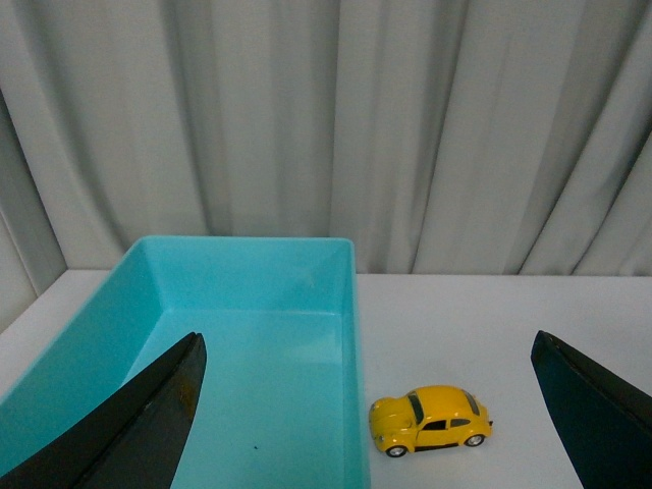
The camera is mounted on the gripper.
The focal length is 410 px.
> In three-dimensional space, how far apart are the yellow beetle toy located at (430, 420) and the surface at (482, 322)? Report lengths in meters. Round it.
They're about 0.20 meters apart.
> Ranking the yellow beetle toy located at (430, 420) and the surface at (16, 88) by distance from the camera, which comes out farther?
The surface at (16, 88) lies farther out.
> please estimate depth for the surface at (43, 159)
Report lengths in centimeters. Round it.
About 47 centimeters from the camera.
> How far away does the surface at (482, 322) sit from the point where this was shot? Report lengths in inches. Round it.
Roughly 20 inches from the viewpoint.
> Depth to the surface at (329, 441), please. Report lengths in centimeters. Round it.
The camera is 35 centimeters from the surface at (329, 441).
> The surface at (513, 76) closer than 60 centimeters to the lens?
Yes.
